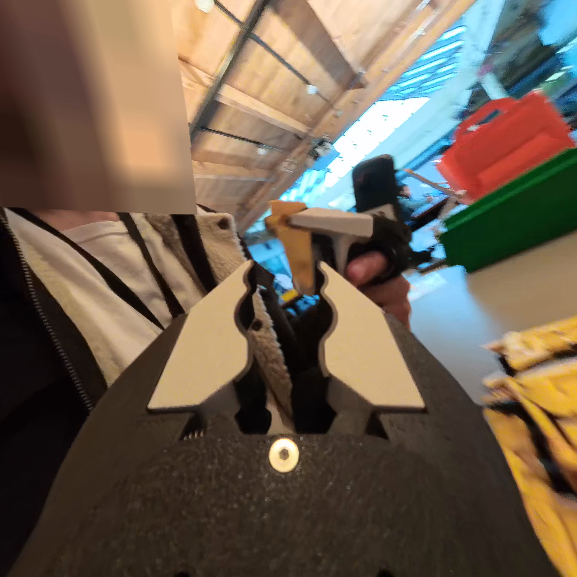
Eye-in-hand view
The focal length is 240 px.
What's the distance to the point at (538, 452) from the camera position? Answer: 125 mm.
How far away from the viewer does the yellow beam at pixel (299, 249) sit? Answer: 149 mm.
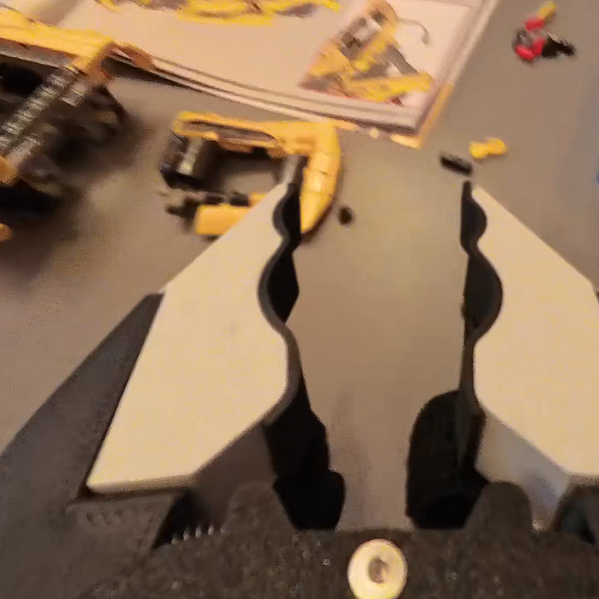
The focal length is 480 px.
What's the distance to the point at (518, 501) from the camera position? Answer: 58 mm.
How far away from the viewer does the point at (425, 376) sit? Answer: 187 mm.
